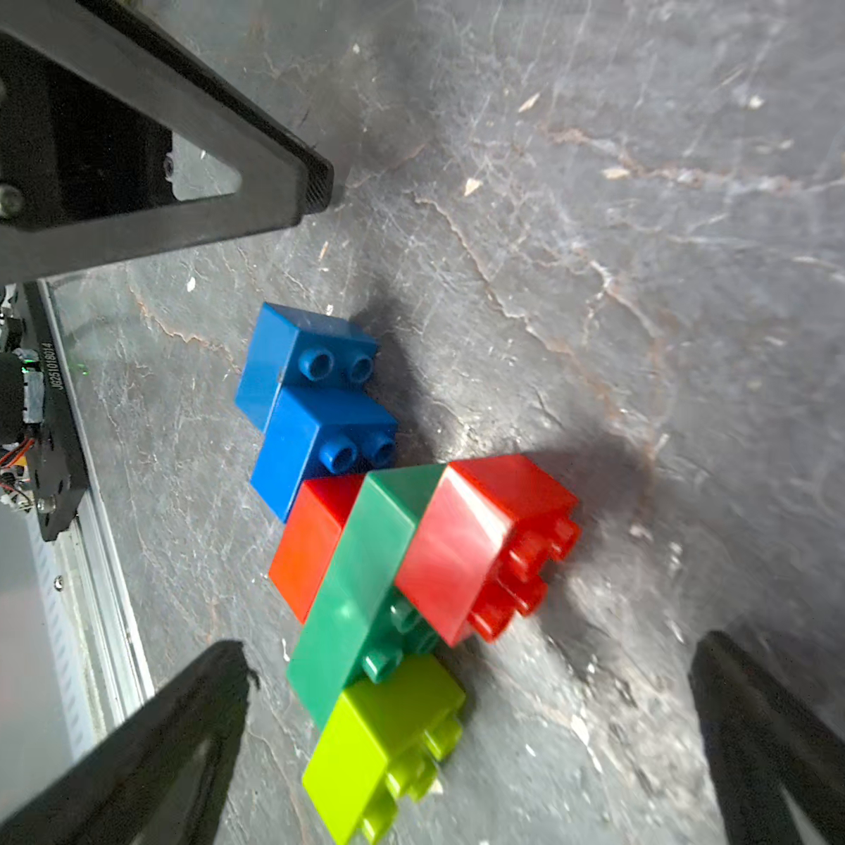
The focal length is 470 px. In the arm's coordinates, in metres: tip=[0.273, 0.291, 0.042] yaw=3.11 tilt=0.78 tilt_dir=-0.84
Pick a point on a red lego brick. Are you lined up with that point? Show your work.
Red lego brick: pixel (496, 526)
Going straight down, the gripper lands at: (537, 631)
Gap right in the image ≈ 0.007 m, ignoring height (the point only appears left of the landing spot because of the viewpoint)
Gap up in the image ≈ 0.029 m
Image right, in the arm's axes = (cos(yaw), sin(yaw)) = (cos(3.11), sin(3.11)) = (-1.000, 0.032)
Image up, in the arm's axes = (-sin(yaw), cos(yaw)) = (-0.032, -1.000)
Move = gap right * image right + gap up * image up = 0.007 * (-1.000, 0.032) + 0.029 * (-0.032, -1.000) = (-0.008, -0.029) m
Goal = tip + move = (0.273, 0.291) + (-0.008, -0.029) = (0.265, 0.262) m
Distance to move = sqrt((-0.008)^2 + (-0.029)^2) = 0.030 m
Lined up (within 0.02 m)? 0.030 >= 0.02, so no
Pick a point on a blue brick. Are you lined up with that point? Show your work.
Blue brick: pixel (308, 347)
Going straight down, the gripper lands at: (537, 631)
Gap right in the image ≈ -0.058 m
Gap up in the image ≈ 0.070 m
Image right, in the arm's axes = (cos(yaw), sin(yaw)) = (cos(3.11), sin(3.11)) = (-1.000, 0.032)
Image up, in the arm's axes = (-sin(yaw), cos(yaw)) = (-0.032, -1.000)
Move = gap right * image right + gap up * image up = -0.058 * (-1.000, 0.032) + 0.070 * (-0.032, -1.000) = (0.056, -0.072) m
Goal = tip + move = (0.273, 0.291) + (0.056, -0.072) = (0.329, 0.219) m
Distance to move = sqrt(0.056^2 + (-0.072)^2) = 0.091 m
Lined up (within 0.02 m)? 0.091 >= 0.02, so no
